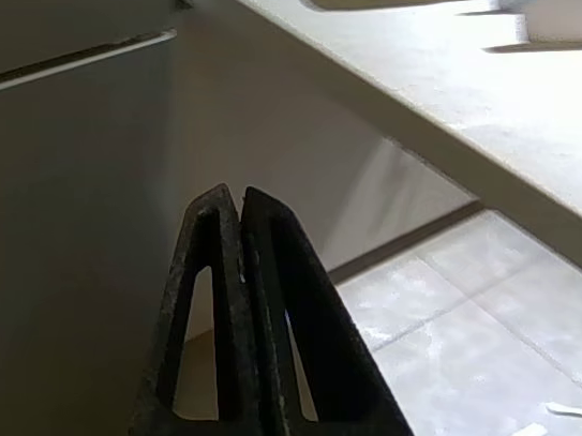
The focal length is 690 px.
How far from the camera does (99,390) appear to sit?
1086mm

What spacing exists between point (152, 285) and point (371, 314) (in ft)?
2.253

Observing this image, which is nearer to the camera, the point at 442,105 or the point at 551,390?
the point at 442,105

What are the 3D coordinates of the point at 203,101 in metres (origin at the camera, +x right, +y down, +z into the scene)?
(-0.130, -0.168, 0.991)

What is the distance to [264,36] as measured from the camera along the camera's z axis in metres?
0.727

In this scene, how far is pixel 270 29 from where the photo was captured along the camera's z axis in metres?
0.717

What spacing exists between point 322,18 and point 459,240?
116.2 cm

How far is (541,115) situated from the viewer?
620mm

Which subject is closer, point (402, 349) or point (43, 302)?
point (43, 302)

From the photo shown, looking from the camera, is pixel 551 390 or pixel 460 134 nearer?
pixel 460 134

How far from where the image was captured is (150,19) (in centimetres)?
75.4

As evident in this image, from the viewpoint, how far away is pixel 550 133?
1.971ft

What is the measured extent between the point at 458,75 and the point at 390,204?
86.5 centimetres

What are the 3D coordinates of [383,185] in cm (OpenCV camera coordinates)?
(17.5, -6.5, 144.8)

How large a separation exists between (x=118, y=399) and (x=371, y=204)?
0.651m

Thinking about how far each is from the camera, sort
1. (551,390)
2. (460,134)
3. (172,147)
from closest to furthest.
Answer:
(460,134), (172,147), (551,390)

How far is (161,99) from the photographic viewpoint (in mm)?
830

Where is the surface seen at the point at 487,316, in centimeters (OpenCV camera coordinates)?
(41.7, 21.6, 160.6)

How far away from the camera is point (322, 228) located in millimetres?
1392

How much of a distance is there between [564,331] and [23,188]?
4.103 feet

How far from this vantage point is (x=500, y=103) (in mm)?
629

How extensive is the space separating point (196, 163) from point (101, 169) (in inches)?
9.65

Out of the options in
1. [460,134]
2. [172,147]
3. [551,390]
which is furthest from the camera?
[551,390]
